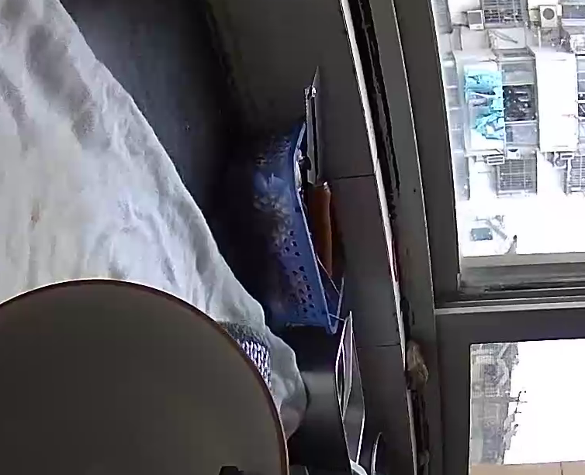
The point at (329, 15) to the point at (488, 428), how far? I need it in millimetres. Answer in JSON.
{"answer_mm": 678}
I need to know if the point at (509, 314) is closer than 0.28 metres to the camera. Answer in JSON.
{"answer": false}
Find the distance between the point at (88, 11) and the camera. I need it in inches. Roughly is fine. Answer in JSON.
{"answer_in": 10}
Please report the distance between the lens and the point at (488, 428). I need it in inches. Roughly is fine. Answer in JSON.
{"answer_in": 33}
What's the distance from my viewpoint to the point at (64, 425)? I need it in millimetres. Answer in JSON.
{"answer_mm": 134}
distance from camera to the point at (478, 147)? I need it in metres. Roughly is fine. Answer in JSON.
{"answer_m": 0.60}
